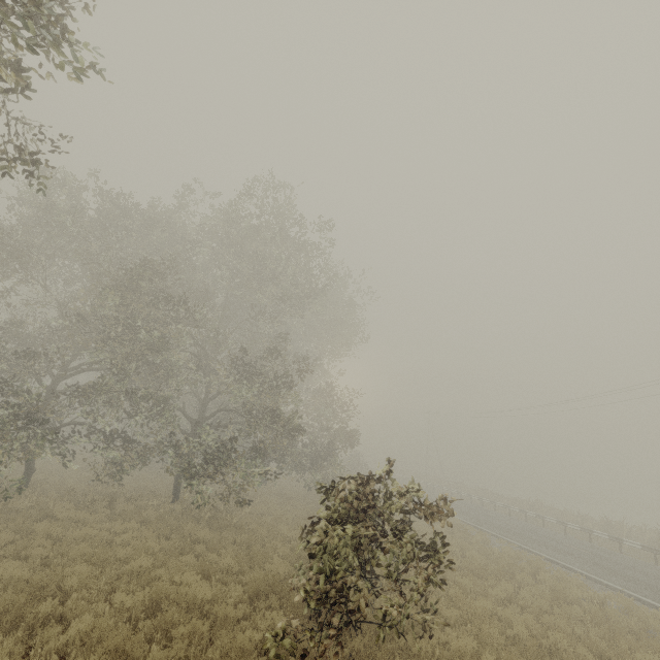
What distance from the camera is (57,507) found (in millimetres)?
12133

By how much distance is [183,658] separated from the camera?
5.46 meters

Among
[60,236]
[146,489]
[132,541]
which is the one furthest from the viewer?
[146,489]

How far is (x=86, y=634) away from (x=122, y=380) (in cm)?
915

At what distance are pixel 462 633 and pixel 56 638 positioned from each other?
8.38 m

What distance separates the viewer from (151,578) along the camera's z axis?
8039mm

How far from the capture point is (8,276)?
14695 millimetres

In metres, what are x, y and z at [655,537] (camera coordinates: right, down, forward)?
(20.24, 12.93, 20.53)

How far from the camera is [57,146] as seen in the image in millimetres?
5293

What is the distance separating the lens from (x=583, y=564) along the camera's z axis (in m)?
15.7

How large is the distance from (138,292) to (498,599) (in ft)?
53.4

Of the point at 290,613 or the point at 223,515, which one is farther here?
the point at 223,515

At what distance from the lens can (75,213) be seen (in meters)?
12.7

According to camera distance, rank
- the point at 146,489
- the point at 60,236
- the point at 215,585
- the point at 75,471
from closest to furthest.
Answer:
the point at 215,585 < the point at 60,236 < the point at 146,489 < the point at 75,471

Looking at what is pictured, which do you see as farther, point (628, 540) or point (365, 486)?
point (628, 540)

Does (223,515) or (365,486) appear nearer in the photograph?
(365,486)

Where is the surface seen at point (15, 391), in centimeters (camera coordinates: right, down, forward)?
(-1052, 206, 1105)

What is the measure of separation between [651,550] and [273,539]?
21540 mm

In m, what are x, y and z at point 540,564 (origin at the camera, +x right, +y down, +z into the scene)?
(8.46, 9.41, 13.23)

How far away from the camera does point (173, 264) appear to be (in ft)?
47.0

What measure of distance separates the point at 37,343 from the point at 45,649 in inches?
634

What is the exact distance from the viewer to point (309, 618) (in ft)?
24.5
